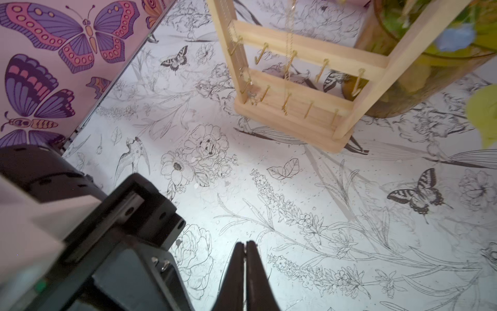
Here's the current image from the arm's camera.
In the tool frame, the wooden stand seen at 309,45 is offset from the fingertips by 3 inches right, 4 inches up and 7 inches forward.
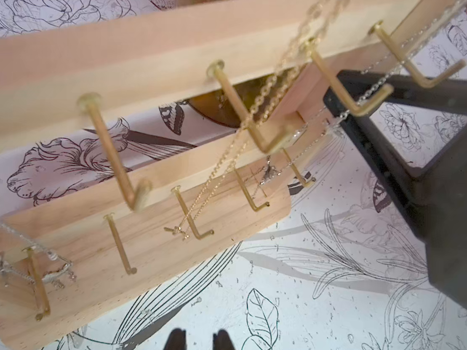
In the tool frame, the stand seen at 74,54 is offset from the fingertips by 1 inch left, 3 inches up and 0 inches forward.
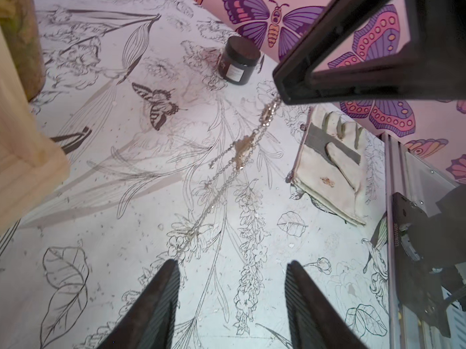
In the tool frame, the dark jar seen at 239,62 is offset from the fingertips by 0 inches right, 1 inch up and 15 inches forward.
